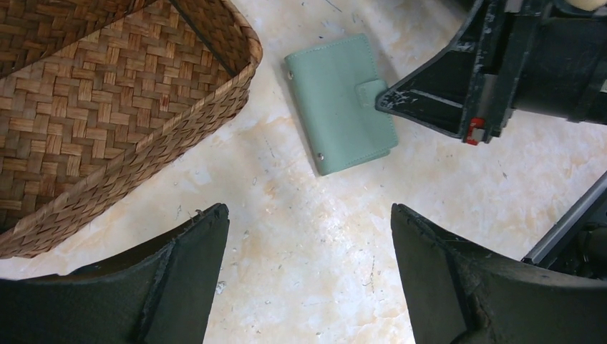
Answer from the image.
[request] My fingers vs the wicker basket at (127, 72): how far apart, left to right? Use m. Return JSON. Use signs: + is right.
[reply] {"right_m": -0.136}
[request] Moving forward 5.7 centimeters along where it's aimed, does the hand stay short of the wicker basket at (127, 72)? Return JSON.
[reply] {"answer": true}
